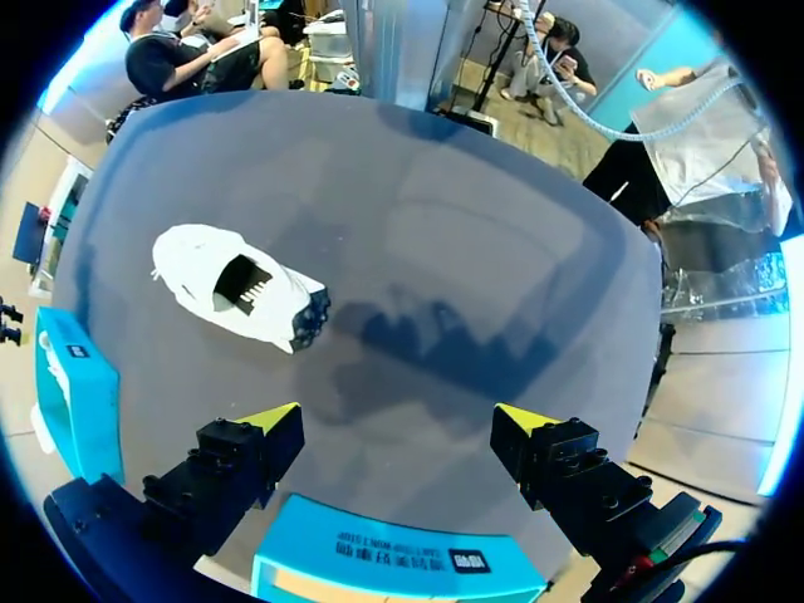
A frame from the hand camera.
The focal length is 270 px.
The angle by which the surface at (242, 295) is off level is 1 degree.
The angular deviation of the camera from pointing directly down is 9 degrees.
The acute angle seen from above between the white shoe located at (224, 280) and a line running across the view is 21 degrees.
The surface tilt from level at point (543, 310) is 0 degrees.
